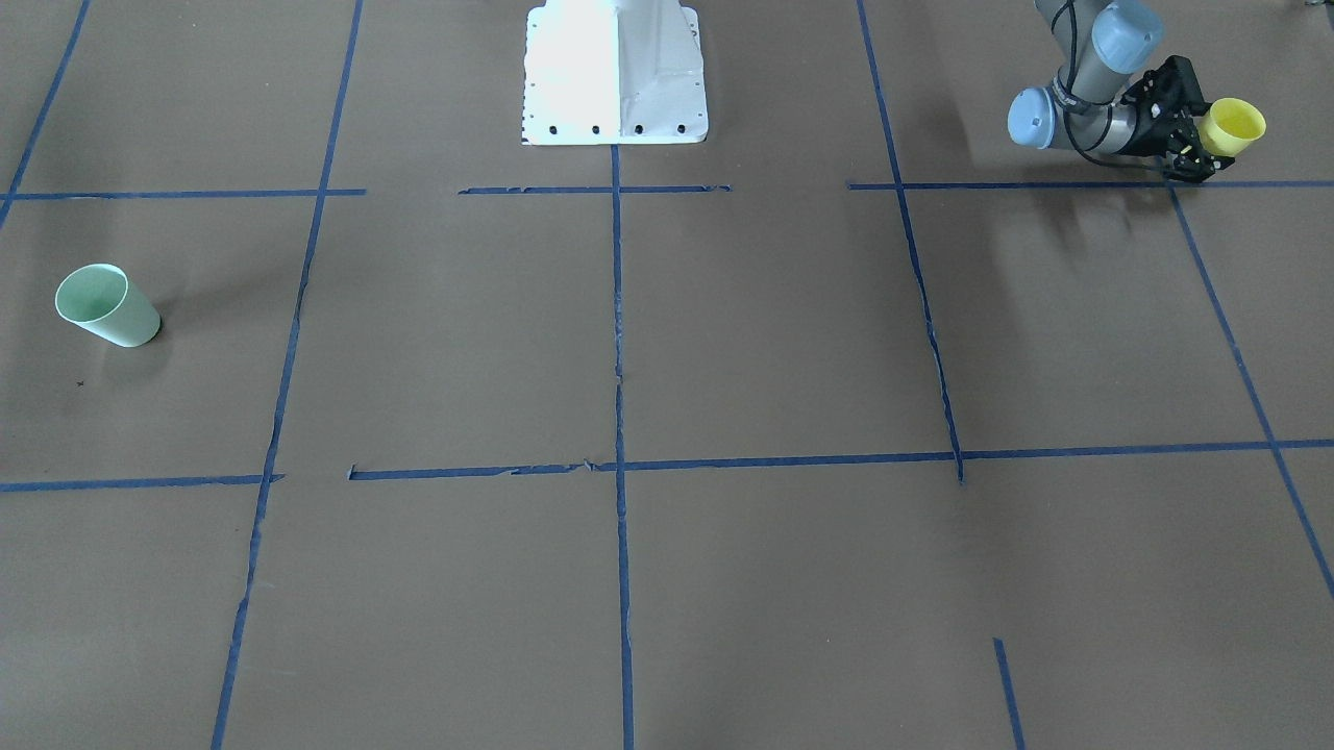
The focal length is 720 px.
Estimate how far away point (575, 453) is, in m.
0.84
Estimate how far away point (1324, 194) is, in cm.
106.1
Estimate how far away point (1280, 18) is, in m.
1.20
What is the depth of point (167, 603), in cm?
75.3
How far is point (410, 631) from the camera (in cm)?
75.3
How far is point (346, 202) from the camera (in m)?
0.97
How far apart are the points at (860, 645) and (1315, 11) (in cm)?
132.0
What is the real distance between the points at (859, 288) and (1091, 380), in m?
0.31
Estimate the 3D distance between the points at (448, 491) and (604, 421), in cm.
19.4
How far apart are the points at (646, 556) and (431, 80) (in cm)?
76.7
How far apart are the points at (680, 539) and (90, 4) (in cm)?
118.7
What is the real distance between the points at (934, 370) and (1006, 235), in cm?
24.7
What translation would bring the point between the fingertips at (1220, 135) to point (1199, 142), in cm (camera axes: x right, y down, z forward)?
-8.8, 3.5, -7.8
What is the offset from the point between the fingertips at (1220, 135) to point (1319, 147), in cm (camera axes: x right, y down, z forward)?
19.9, -0.5, 6.4
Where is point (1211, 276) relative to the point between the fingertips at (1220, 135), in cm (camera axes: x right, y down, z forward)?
-4.5, 20.7, -4.2
